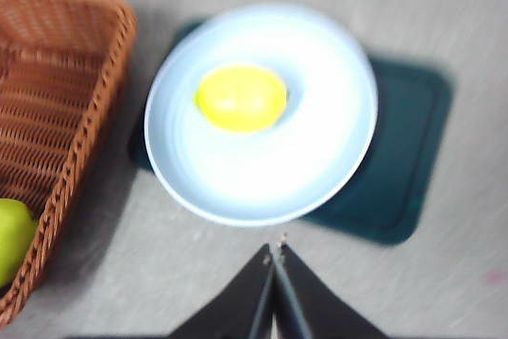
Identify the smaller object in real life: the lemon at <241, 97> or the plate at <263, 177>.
lemon

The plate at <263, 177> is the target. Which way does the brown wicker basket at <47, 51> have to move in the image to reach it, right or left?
right

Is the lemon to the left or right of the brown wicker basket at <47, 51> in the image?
right

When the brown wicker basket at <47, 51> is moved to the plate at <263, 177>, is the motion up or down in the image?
down

